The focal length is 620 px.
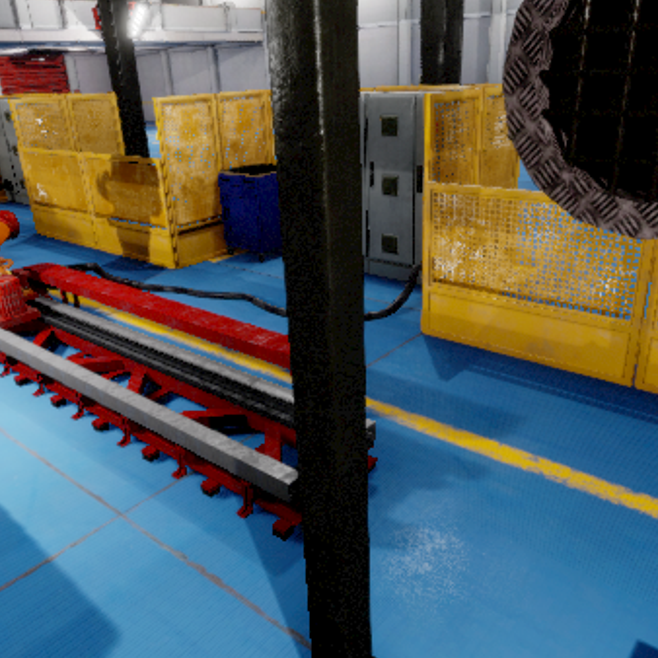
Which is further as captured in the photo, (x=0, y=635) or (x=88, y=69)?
(x=88, y=69)

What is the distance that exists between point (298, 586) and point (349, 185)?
7.49ft

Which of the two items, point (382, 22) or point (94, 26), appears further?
point (382, 22)

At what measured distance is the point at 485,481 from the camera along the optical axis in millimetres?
4023

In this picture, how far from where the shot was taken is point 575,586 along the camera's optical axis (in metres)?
3.20

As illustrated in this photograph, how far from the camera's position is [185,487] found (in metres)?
4.09

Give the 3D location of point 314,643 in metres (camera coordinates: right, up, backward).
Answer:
(-0.06, -1.31, -2.60)

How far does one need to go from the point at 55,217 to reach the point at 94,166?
1775 millimetres

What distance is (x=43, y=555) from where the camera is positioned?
140 inches

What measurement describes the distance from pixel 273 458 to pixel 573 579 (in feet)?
6.18

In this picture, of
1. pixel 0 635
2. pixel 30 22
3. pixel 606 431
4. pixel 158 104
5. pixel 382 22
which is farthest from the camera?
pixel 382 22

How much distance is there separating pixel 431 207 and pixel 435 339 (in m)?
1.28

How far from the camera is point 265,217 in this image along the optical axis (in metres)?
8.62

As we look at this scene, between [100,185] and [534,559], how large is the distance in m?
8.19

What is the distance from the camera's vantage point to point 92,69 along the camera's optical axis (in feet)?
117

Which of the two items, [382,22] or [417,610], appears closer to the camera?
[417,610]

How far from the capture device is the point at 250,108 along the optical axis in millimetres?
9096

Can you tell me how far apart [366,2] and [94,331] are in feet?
79.0

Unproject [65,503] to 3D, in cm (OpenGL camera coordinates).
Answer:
(-169, -112, -399)

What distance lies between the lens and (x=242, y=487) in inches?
150

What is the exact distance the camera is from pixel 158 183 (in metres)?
8.35

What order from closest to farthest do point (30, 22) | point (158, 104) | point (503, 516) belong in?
1. point (503, 516)
2. point (158, 104)
3. point (30, 22)

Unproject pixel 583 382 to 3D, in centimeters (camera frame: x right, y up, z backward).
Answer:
(211, -44, -519)
